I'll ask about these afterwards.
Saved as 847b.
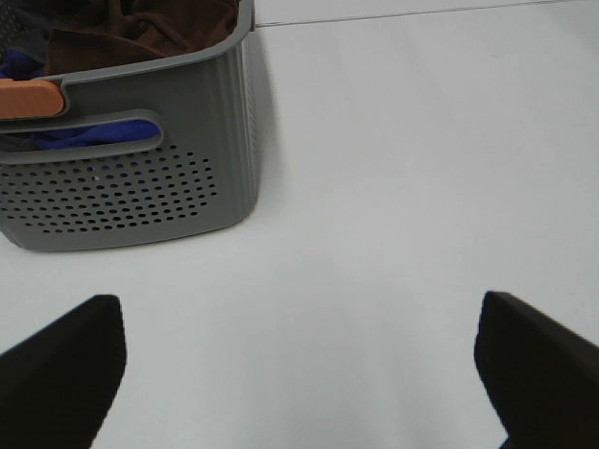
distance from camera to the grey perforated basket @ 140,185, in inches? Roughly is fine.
15
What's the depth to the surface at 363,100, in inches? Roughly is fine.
22
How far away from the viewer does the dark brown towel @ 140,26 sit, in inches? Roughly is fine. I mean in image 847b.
20
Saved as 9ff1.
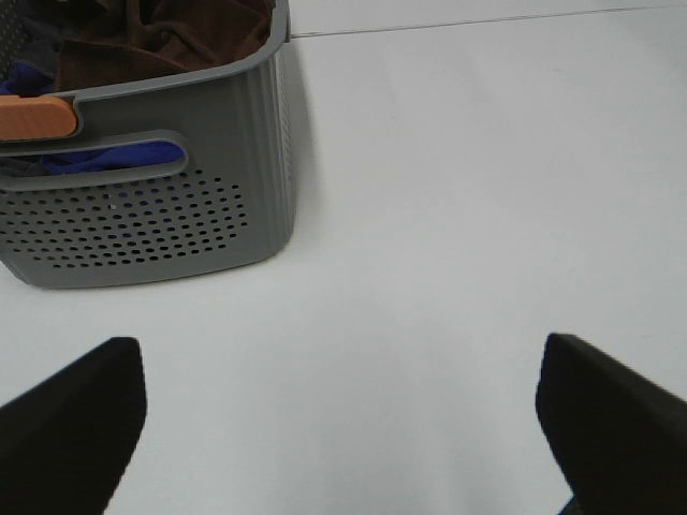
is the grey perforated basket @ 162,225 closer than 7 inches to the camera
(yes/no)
No
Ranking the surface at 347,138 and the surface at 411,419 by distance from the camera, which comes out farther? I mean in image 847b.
surface at 347,138
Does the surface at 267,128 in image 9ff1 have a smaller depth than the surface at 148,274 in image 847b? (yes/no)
Yes
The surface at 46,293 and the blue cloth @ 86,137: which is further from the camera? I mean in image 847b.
surface at 46,293
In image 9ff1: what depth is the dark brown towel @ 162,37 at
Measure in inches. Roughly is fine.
21
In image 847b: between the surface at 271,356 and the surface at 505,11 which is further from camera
surface at 505,11
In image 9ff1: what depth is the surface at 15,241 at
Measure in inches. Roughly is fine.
15
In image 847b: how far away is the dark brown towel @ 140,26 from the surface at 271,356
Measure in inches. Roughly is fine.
15
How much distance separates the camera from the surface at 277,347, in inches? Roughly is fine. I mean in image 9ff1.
16
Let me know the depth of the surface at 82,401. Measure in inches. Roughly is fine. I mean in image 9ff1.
4
